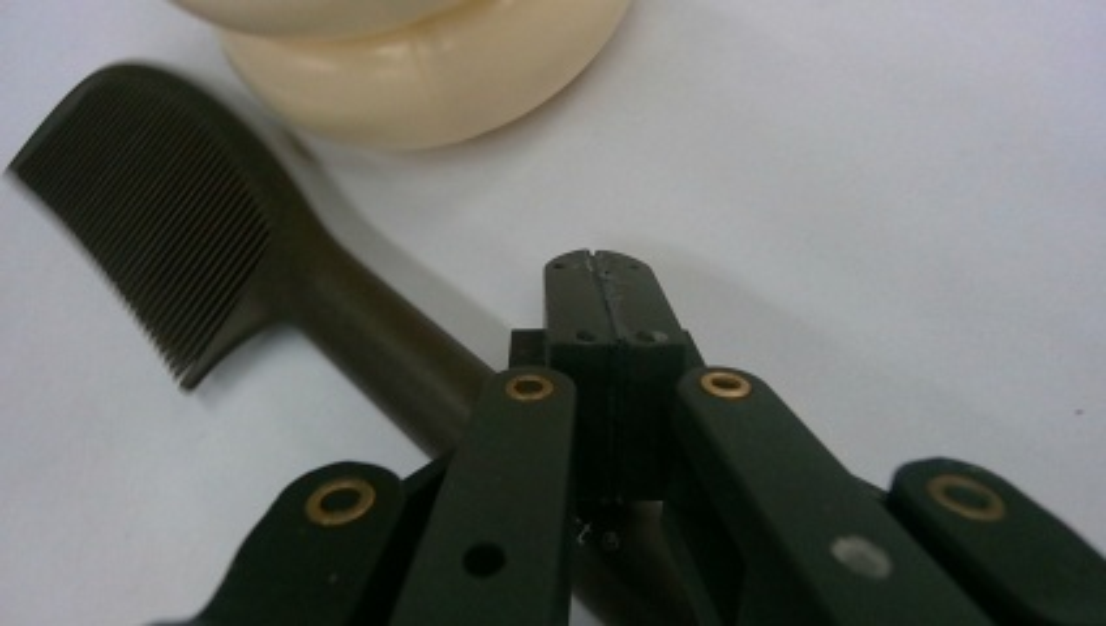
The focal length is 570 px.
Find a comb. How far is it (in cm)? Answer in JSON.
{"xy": [168, 189], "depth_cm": 13.7}
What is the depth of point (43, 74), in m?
0.17
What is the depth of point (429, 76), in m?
0.11
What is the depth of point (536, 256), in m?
0.12
